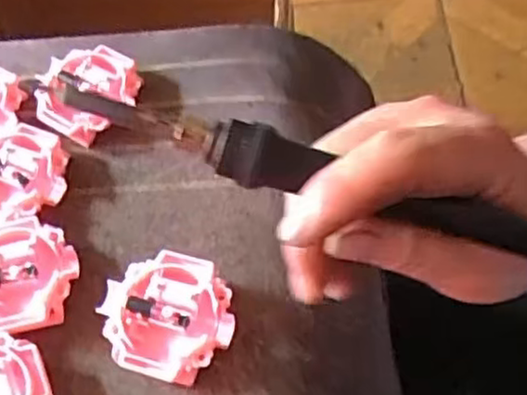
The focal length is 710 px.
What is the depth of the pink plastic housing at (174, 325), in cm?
29.9
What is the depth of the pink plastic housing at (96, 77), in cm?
36.5
